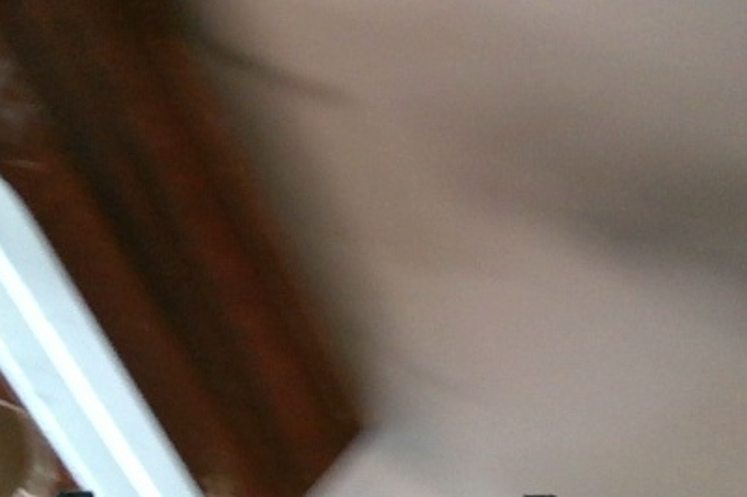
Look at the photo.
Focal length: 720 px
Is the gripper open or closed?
I can't tell, because the gripper's fingers aren't clearly visible in the photo.
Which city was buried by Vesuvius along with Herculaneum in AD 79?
Pompeii was buried by the eruption of Vesuvius in AD 79.
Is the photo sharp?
No, it's very blurry.
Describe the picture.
A very blurry, tilted close-up shows a pale beige-grey surface on the right, a dark reddish-brown area on the left, and a whitish strip at the lower left.
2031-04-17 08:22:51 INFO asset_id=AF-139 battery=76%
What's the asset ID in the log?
The asset ID is AF-139.
Quick one: fingertip distance to the spot near <38, 341> (cm)?
14.6 cm
